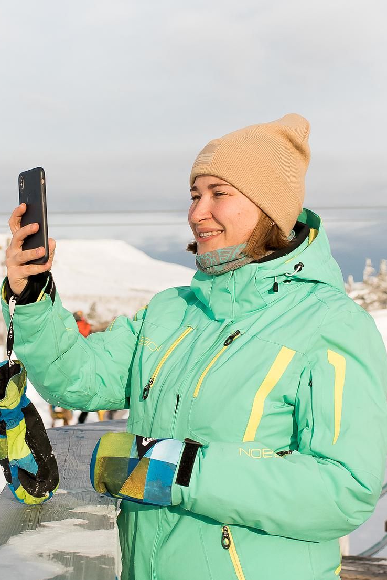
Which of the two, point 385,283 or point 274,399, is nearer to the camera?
point 274,399

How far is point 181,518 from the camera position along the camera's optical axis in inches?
66.4

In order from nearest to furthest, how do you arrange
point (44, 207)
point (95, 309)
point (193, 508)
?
point (193, 508), point (44, 207), point (95, 309)

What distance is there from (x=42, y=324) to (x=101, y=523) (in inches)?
22.0

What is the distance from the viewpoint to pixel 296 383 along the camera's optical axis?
1.68 meters

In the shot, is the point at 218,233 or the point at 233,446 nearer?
the point at 233,446

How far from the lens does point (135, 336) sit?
2248mm

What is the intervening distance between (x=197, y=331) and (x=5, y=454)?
0.66 metres

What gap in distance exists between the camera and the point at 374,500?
1592mm

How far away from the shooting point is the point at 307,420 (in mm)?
1649

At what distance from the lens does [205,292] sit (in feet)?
6.42

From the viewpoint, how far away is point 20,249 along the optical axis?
75.4 inches

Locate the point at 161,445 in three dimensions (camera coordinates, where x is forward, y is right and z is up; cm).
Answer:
(158, -7, -32)

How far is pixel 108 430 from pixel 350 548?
4.99 m

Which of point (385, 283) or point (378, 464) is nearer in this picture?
point (378, 464)

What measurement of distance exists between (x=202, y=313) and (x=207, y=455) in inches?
21.1

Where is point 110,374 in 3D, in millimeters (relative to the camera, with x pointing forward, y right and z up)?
(2151, -231, -236)

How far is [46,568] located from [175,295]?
32.6 inches

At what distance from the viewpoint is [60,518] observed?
6.81ft

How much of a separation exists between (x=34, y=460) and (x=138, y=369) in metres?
0.41

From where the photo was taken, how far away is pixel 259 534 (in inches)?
63.9

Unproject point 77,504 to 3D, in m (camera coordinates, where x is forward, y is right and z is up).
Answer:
(2.23, -0.34, -0.63)

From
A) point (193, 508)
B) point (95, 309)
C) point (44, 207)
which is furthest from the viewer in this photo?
point (95, 309)
